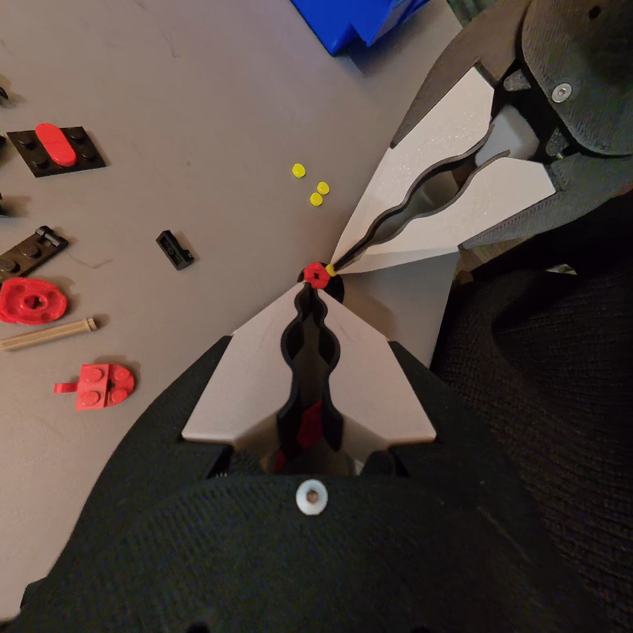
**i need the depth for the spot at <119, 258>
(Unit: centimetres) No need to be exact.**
11 centimetres

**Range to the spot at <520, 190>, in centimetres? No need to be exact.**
11 centimetres

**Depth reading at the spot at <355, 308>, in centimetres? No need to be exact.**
17 centimetres

